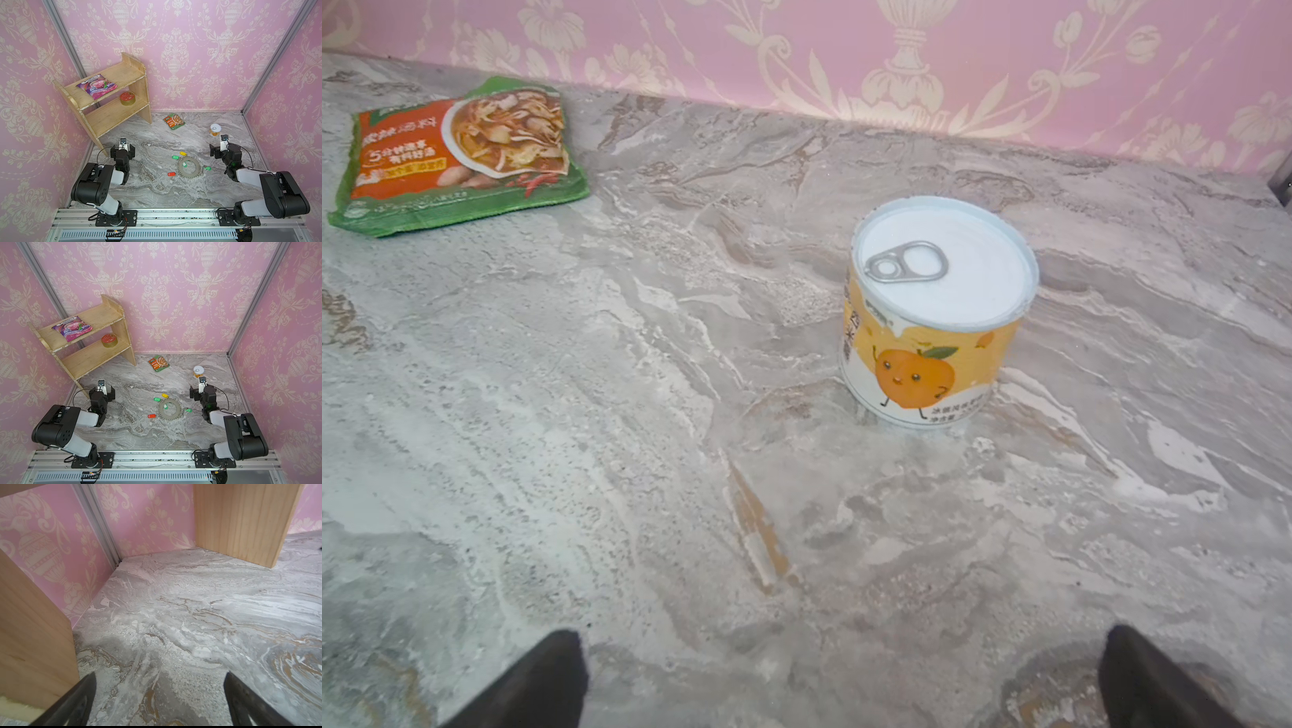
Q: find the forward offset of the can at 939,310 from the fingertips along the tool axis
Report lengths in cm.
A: 12.0 cm
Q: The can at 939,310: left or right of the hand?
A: right
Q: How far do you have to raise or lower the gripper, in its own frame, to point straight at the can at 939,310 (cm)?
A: up 1.3 cm
